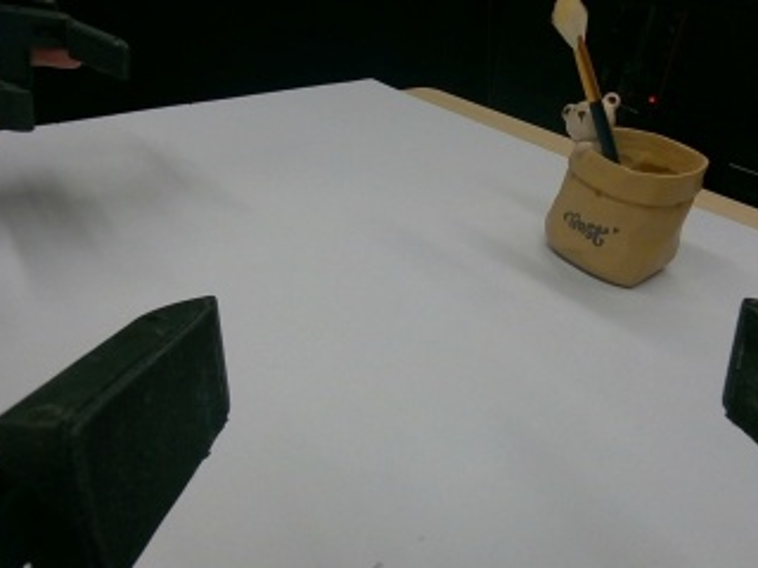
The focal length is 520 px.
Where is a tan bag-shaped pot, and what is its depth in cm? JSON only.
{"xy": [624, 202], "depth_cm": 29.4}
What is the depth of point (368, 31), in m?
1.432
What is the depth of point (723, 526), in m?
0.196
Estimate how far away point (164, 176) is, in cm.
41.4
